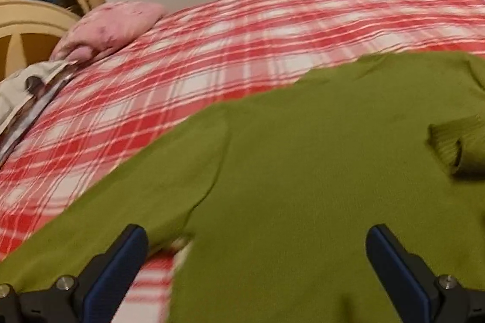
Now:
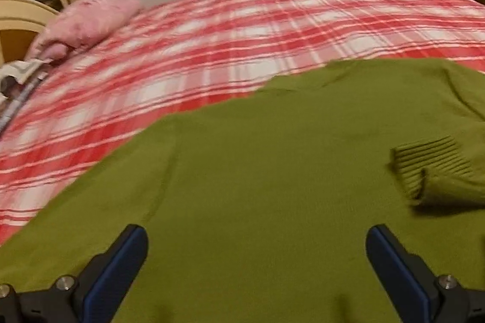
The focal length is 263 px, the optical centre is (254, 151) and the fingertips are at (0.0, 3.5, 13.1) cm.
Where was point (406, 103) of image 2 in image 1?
[435, 90]
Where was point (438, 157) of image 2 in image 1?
[468, 133]
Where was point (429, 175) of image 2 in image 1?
[463, 145]
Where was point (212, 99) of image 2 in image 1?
[254, 90]
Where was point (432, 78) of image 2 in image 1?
[455, 68]
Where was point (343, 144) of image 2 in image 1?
[383, 124]
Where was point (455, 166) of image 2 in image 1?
[483, 141]
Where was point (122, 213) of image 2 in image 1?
[174, 192]
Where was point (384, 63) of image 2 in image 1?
[411, 57]
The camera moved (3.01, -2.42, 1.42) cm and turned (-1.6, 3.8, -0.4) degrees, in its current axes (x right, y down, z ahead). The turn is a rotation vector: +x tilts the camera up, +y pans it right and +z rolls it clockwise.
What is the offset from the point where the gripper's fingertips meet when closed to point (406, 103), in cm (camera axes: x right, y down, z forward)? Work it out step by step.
In image 1: (435, 90)
Lens distortion: too large to triangulate
Depth ≈ 22.7 cm
Right of the camera ≈ 15.1 cm
Down from the camera ≈ -4.8 cm
From the fingertips = (right, down, depth) − fingertips = (15.1, -4.8, 22.7) − (0.0, 3.5, 13.1) = (15.1, -8.3, 9.6) cm
Between the fingers? no
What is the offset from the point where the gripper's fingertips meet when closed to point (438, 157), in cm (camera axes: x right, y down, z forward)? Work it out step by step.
In image 1: (468, 133)
Lens distortion: too large to triangulate
Depth ≈ 17.4 cm
Right of the camera ≈ 14.9 cm
Down from the camera ≈ 0.4 cm
From the fingertips = (right, down, depth) − fingertips = (14.9, 0.4, 17.4) − (0.0, 3.5, 13.1) = (14.9, -3.1, 4.3) cm
Between the fingers? no
